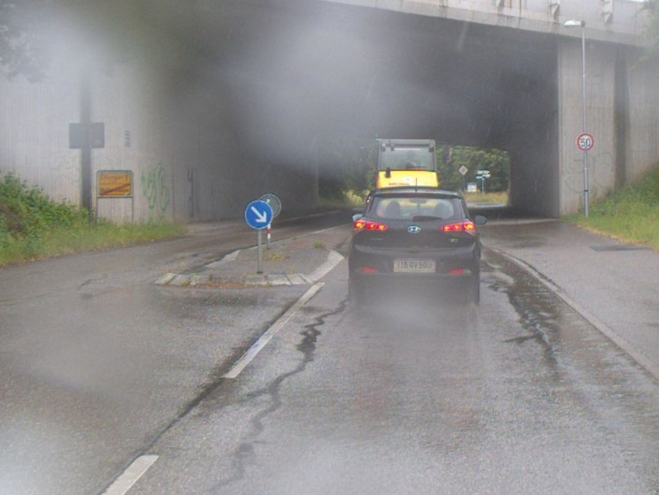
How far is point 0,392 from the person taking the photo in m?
9.64

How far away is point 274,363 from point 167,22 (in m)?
26.9

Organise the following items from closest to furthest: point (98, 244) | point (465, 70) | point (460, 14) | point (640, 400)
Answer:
1. point (640, 400)
2. point (98, 244)
3. point (460, 14)
4. point (465, 70)

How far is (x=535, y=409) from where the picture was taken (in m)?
8.62

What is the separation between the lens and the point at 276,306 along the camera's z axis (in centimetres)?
1938

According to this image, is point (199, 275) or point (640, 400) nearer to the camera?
point (640, 400)

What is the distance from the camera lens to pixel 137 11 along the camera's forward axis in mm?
42167

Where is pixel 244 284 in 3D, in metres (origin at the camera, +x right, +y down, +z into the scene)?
(-1.26, 0.52, 18.86)

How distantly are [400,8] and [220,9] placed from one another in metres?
6.08

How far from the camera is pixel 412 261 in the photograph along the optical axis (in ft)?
50.9

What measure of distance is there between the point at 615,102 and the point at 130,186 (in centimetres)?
2126

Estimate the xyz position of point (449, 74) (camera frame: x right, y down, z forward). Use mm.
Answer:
(5475, -7534, 56971)

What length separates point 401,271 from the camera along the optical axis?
15.4 metres

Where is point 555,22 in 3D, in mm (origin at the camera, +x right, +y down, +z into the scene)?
(8329, -7874, 45464)

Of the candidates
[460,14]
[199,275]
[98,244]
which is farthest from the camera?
[460,14]

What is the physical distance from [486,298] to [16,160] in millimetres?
24642

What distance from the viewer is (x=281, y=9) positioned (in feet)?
139

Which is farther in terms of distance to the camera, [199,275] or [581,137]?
[581,137]

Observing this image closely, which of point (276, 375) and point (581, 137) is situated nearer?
point (276, 375)

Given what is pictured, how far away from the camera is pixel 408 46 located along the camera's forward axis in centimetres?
4768

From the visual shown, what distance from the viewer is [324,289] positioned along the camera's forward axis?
1884 centimetres

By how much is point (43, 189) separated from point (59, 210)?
2970mm

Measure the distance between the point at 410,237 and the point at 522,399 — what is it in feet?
21.9
